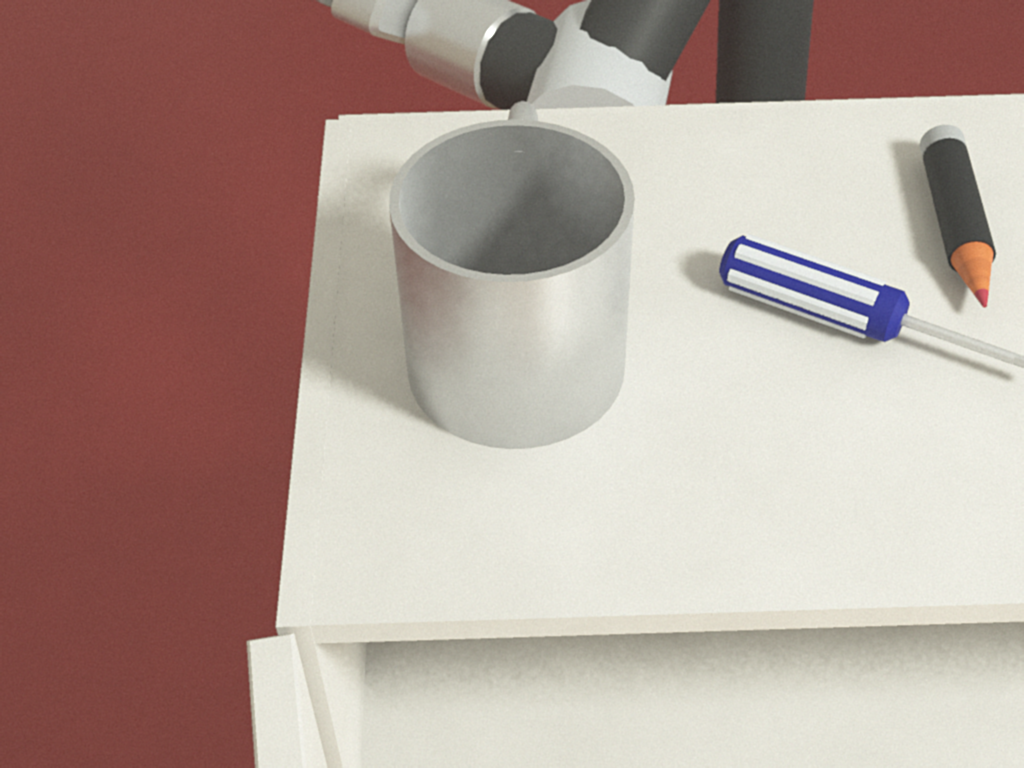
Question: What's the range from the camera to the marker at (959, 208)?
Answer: 524 mm.

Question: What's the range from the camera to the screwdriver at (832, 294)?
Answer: 495 mm.

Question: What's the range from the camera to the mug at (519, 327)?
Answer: 432 mm.

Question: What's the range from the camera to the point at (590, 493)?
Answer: 462 mm.

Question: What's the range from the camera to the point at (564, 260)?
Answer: 503 mm.

